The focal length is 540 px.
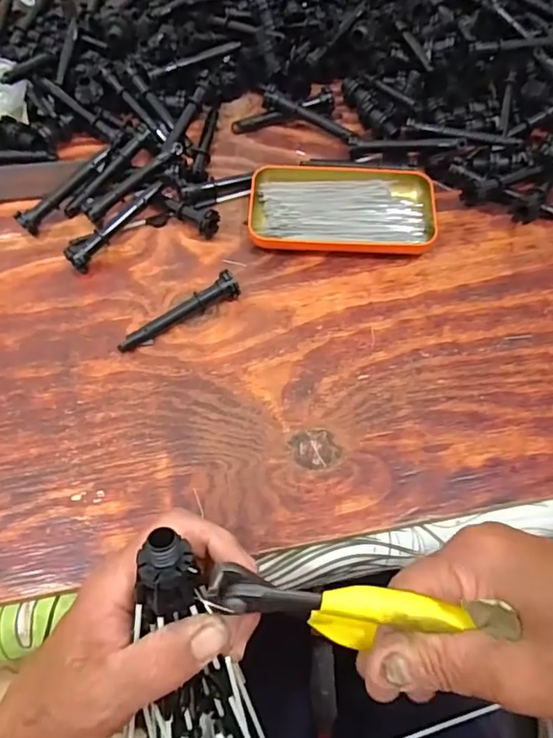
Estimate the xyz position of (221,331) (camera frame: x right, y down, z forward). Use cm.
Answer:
(-4.0, -2.8, 39.5)

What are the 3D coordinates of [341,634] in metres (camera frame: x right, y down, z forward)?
(0.031, 0.125, 0.255)

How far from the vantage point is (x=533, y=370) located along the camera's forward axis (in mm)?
385

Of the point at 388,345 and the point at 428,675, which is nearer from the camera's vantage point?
the point at 428,675

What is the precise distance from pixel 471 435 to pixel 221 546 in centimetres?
19.4

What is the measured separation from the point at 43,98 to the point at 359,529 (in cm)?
44.1

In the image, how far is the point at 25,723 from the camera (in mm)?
246

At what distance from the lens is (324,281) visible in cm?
41.9

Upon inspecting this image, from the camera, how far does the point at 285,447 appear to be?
1.167ft

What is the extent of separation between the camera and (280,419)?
0.364 metres

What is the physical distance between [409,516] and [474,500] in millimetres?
43

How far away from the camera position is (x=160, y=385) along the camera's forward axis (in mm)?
375

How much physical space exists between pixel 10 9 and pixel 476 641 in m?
0.685

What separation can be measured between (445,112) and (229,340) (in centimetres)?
29.4

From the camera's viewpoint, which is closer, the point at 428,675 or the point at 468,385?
the point at 428,675

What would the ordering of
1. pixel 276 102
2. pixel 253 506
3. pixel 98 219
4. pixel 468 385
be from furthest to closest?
pixel 276 102
pixel 98 219
pixel 468 385
pixel 253 506

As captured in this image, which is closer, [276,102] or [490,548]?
[490,548]

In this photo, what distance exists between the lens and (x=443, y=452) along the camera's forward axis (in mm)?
356

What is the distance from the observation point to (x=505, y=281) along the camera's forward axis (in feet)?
1.384

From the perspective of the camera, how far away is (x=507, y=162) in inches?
17.83

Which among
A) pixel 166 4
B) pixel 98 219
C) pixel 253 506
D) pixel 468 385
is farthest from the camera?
pixel 166 4

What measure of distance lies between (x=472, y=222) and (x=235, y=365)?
233 mm

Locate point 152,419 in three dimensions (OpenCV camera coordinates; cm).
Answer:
(-8.3, 3.4, 36.4)
